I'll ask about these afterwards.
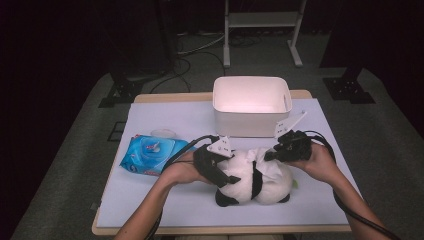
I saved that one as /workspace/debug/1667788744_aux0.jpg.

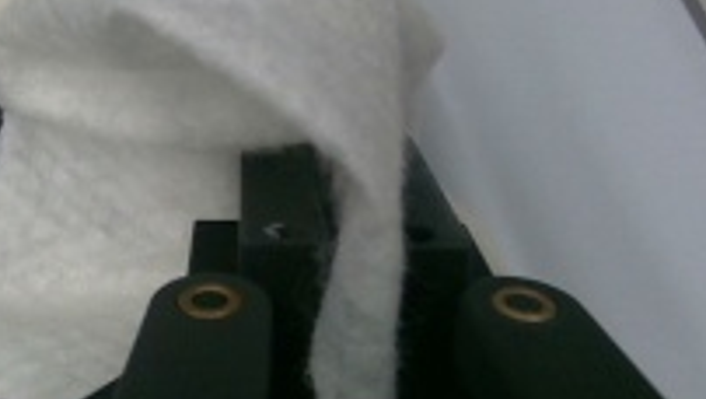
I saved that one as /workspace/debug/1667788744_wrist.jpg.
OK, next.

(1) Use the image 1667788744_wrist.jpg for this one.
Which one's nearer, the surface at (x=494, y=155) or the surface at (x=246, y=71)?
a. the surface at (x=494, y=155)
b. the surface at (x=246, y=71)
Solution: b
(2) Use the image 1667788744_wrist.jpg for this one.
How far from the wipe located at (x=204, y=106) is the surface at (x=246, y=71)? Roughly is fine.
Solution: 1 centimeter
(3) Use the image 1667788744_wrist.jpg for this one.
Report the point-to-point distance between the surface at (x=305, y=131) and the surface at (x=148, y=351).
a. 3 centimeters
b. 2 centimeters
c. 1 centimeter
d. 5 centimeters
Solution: a
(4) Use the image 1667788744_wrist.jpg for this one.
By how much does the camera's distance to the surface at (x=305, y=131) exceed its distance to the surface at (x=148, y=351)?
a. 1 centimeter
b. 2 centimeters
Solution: b
